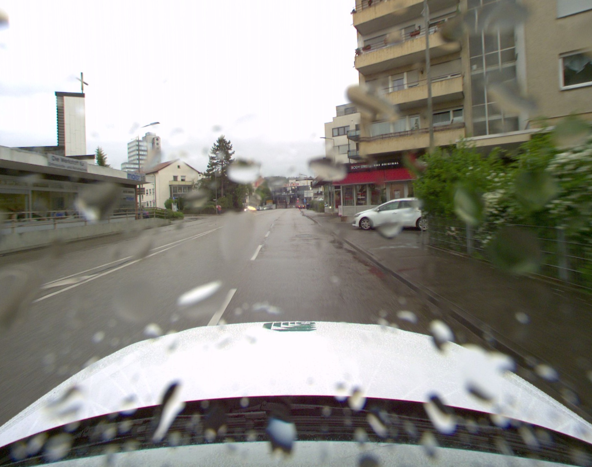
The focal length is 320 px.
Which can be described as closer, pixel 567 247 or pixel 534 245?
pixel 567 247

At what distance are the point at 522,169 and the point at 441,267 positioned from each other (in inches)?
90.4

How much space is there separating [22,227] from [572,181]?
17.7 m

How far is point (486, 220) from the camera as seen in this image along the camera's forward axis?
7046 mm

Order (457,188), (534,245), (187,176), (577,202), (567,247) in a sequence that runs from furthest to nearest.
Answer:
(187,176) → (457,188) → (534,245) → (567,247) → (577,202)

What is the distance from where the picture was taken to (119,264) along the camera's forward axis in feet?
27.3

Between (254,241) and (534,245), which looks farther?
(254,241)

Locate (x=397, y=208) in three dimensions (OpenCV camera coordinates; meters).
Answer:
(4.71, -1.18, 15.19)

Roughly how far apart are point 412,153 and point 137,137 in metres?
22.4

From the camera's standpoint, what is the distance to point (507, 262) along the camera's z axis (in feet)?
22.2

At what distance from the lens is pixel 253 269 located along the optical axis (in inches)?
300

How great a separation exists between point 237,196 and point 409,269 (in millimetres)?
67767

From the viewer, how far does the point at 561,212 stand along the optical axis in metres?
4.88

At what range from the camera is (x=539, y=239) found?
5706 mm

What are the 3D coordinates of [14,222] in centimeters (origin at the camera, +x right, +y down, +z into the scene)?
(-1377, -54, 1523)

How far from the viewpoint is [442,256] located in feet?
25.8

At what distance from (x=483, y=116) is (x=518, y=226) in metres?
14.8

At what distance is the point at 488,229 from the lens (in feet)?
23.4

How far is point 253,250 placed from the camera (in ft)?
34.6

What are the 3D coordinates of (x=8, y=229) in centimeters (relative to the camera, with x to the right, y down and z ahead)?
(-1339, -19, 1457)

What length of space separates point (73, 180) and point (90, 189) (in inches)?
155

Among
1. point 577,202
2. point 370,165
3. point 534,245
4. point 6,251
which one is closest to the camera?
point 577,202

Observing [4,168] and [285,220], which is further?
[285,220]
